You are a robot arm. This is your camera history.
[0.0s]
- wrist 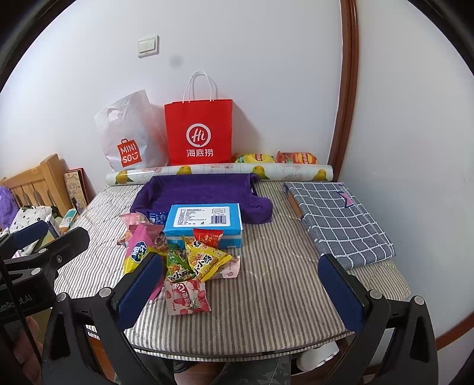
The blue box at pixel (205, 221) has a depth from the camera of 36.0 cm.
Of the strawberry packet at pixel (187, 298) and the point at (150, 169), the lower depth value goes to the strawberry packet at pixel (187, 298).
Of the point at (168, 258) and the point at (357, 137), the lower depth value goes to the point at (168, 258).
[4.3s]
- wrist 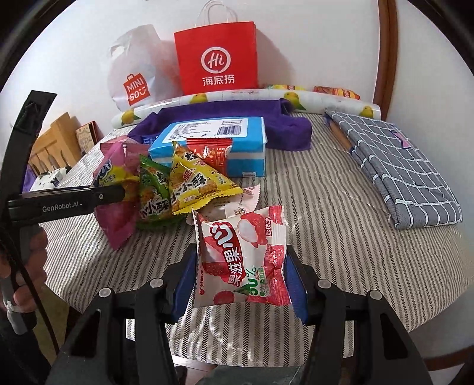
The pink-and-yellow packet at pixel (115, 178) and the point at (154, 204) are 5.6 cm apart.
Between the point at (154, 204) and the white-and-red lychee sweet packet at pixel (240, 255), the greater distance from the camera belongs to the point at (154, 204).
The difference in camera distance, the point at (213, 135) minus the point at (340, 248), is 5.5 cm.
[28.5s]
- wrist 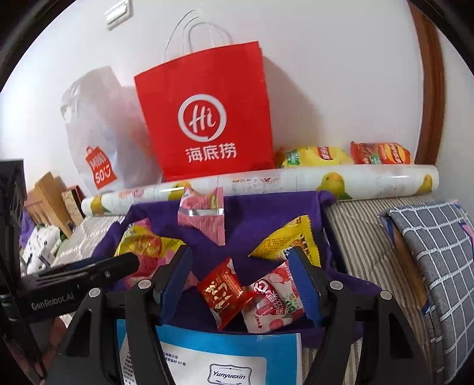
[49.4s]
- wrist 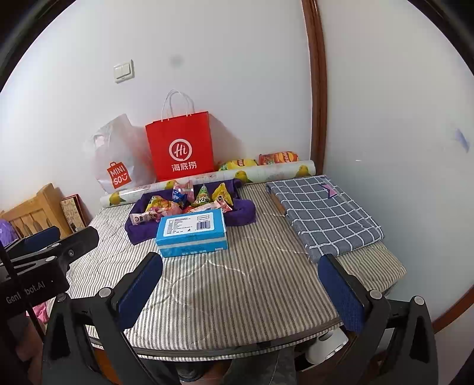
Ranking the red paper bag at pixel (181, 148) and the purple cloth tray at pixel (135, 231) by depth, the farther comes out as the red paper bag.
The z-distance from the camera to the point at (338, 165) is 68.6 cm.
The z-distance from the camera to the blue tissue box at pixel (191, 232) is 37.1 cm.
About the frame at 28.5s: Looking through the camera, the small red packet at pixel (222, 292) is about 16.3 cm away.
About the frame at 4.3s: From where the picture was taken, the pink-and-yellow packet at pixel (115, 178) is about 16.6 cm away.
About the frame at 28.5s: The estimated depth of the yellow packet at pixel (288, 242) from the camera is 18.2 cm.
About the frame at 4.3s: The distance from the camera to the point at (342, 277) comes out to 14.1 cm.
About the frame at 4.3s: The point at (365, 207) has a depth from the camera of 19.4 cm.
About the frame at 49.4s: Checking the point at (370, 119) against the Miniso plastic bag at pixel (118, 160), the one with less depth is the point at (370, 119).
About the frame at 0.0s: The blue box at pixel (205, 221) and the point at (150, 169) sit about 36.2 cm from each other.
